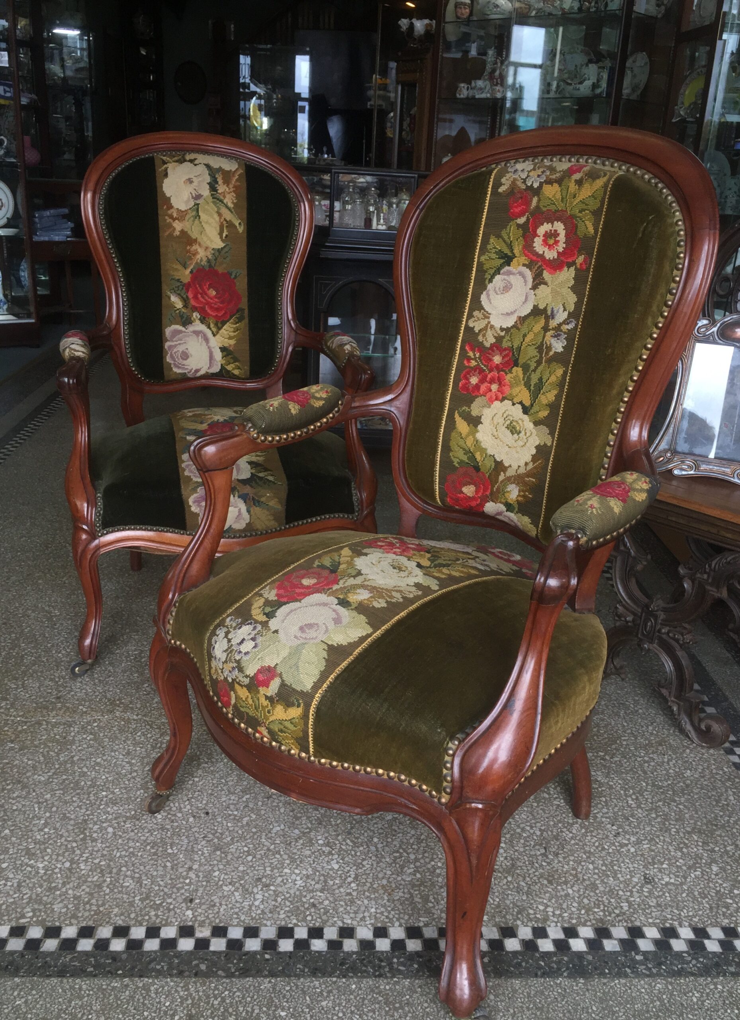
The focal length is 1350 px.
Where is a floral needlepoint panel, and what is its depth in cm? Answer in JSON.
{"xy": [520, 338], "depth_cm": 192.0}
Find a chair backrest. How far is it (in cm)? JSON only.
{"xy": [542, 314], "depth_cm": 189.8}
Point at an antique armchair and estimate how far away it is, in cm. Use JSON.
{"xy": [197, 332], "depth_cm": 247.9}
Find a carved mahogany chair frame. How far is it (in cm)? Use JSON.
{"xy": [224, 385], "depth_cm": 252.2}
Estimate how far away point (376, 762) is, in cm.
163.2
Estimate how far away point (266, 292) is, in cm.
247.6
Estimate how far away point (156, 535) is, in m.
2.216
